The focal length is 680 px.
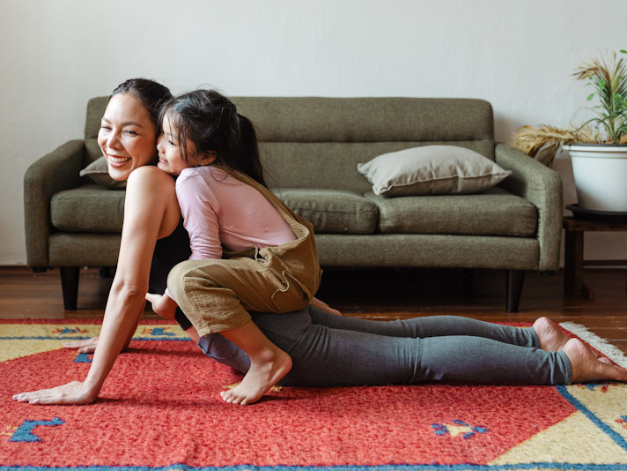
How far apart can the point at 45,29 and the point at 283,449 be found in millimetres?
2579

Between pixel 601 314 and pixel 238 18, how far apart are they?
2.04 meters

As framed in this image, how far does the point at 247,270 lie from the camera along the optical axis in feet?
5.12

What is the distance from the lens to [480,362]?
64.2 inches

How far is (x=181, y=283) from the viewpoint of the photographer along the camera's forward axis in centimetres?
151

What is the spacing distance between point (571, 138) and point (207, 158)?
5.99 ft

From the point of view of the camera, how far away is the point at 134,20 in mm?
3175

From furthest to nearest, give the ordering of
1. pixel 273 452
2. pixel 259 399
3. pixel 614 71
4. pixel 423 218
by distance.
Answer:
1. pixel 614 71
2. pixel 423 218
3. pixel 259 399
4. pixel 273 452

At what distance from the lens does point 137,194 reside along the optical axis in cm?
154

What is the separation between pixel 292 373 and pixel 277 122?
1605mm

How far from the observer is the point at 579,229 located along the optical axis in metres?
2.74

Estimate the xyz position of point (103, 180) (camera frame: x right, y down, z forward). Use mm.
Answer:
(-786, -206, 2547)

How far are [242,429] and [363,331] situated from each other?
497 millimetres

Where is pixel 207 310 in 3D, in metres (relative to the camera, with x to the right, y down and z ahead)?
(-0.24, 0.16, 1.51)

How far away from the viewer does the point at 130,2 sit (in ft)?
10.4

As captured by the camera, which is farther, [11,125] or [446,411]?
[11,125]

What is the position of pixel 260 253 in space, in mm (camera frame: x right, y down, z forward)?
(-126, 43, 1606)

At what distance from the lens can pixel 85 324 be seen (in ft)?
7.52

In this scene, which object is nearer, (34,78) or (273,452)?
(273,452)

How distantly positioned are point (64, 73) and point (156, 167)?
6.19ft

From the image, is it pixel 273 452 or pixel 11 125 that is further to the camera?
pixel 11 125

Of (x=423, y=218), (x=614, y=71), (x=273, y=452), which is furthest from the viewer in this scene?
(x=614, y=71)

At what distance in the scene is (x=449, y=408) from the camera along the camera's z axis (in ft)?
5.05
